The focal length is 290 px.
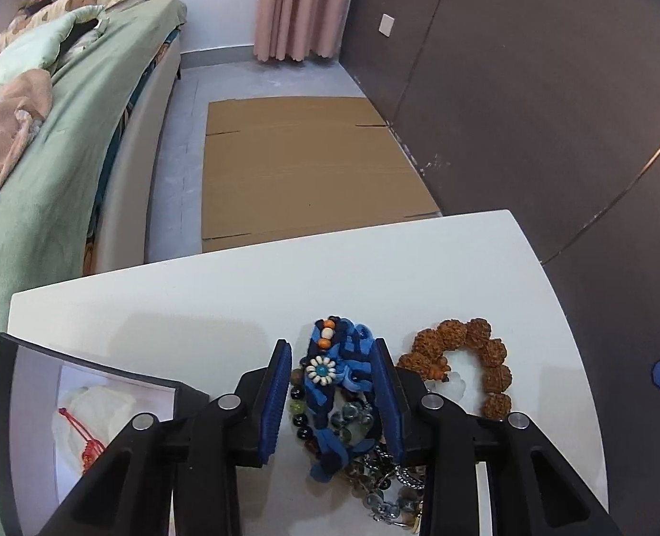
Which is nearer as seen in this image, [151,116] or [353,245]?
[353,245]

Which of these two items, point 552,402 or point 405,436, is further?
point 552,402

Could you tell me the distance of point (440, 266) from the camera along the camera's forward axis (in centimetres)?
20.0

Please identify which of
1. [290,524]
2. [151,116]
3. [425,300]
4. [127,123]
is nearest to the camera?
[290,524]

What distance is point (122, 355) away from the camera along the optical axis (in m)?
0.134

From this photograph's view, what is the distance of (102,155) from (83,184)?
0.091 meters

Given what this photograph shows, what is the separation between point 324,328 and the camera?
143 millimetres

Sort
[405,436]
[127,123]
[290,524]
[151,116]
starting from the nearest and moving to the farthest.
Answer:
[405,436] < [290,524] < [127,123] < [151,116]

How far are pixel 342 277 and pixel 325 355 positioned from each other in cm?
5.9

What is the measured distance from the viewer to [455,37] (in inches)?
23.22

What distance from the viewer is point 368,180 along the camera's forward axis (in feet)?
2.891

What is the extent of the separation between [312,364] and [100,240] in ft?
1.336

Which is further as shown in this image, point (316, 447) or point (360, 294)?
point (360, 294)

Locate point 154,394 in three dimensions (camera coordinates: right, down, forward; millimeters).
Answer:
(-97, 69, 129)

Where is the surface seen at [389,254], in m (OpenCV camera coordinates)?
(0.040, -0.010, 0.197)

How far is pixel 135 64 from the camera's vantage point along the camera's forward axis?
0.440 m

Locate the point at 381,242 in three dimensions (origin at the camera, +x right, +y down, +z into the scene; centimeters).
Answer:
(3.6, -1.8, 20.1)

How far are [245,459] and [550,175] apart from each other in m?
0.690

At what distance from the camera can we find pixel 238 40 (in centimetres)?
112.0

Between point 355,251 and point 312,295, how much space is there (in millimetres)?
43

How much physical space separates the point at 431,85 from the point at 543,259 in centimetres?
62.5

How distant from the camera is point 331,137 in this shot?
0.966 m

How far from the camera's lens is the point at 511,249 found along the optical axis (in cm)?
22.1
